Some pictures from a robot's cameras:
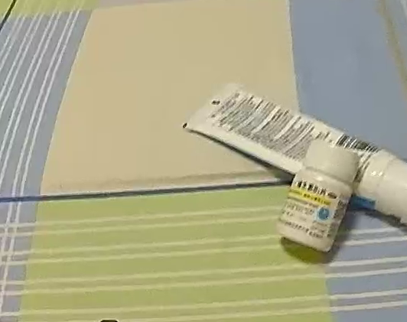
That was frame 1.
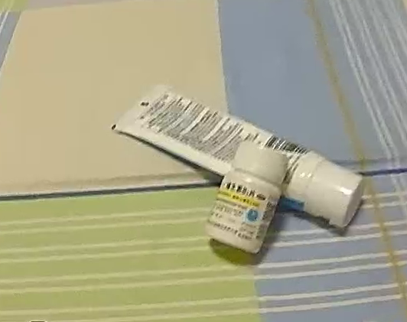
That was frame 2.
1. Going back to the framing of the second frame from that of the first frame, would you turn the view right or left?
right
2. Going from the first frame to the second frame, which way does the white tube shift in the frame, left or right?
left
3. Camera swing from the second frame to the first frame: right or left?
left
